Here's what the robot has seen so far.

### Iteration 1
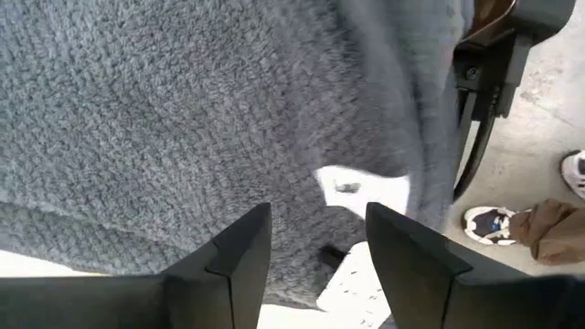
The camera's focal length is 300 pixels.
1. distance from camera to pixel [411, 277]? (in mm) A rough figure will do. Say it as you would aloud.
seventy-five millimetres
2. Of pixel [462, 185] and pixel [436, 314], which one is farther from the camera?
pixel [462, 185]
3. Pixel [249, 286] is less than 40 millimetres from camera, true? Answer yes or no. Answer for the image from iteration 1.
no
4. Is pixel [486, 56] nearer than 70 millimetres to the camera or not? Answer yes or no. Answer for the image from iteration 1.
no

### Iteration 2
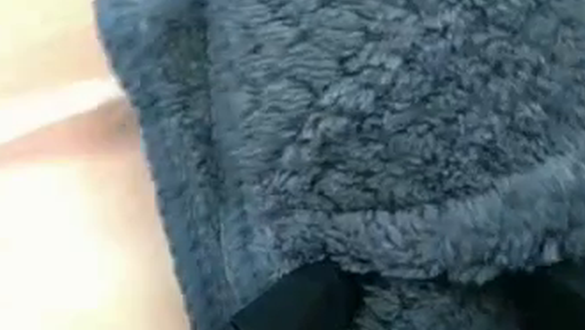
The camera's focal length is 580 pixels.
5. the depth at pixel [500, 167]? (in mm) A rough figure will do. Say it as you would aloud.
ninety-nine millimetres
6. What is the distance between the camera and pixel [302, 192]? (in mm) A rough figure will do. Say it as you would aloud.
one hundred one millimetres

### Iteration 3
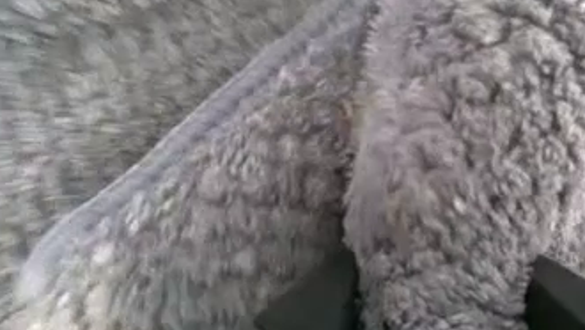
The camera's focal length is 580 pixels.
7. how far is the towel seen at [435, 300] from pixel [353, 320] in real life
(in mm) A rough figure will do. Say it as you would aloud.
fourteen millimetres
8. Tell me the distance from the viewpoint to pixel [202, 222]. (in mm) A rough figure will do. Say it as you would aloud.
one hundred eighteen millimetres
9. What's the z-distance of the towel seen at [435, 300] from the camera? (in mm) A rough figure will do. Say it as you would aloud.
ninety millimetres
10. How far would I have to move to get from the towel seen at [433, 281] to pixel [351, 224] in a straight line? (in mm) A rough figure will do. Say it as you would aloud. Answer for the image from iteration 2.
eighteen millimetres
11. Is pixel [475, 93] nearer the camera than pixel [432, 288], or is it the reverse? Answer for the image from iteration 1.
pixel [432, 288]
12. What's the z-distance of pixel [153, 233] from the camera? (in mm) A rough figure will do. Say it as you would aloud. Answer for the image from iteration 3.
one hundred nineteen millimetres
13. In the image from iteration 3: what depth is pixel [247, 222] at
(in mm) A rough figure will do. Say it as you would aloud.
one hundred eighteen millimetres
